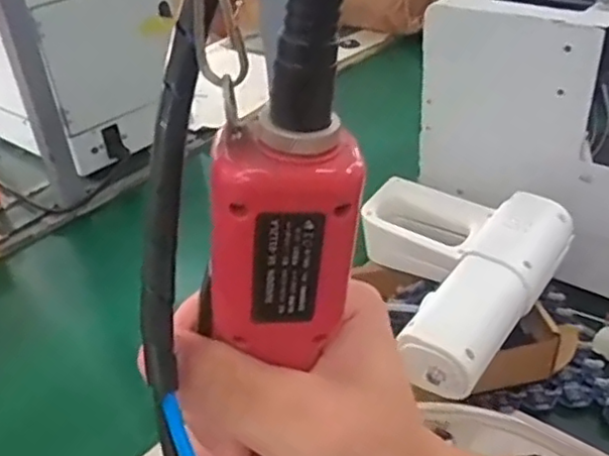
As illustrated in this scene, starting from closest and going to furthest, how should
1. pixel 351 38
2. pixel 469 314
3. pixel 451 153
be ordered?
pixel 469 314, pixel 451 153, pixel 351 38

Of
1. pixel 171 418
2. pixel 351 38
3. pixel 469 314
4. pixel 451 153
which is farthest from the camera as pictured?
pixel 351 38

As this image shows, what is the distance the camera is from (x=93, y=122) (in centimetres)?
96.4

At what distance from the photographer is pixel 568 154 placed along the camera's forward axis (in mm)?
616

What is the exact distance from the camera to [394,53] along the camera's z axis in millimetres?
1442

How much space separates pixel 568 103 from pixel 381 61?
34.70 inches

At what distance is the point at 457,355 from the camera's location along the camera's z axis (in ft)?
1.561

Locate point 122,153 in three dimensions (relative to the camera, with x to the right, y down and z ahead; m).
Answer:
(-0.272, -0.111, 0.978)

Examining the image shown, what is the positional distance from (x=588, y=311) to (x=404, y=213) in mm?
207

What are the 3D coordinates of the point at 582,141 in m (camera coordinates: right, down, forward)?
(0.255, -0.079, 0.601)

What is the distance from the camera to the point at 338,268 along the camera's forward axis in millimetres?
179

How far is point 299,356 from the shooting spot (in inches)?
7.73

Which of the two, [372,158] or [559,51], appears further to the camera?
[372,158]

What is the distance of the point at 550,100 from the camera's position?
0.603 m

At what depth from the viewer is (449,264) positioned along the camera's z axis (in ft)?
1.901

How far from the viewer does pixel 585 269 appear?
2.166ft

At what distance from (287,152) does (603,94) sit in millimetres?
599

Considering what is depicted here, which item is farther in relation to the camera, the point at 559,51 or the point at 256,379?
the point at 559,51

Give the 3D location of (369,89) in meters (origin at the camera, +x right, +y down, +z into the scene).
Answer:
(0.141, -0.300, 1.414)

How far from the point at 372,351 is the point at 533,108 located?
0.472 meters

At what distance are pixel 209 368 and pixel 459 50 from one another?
0.512 m

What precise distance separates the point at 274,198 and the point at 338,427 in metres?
0.075

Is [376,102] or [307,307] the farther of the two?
[376,102]
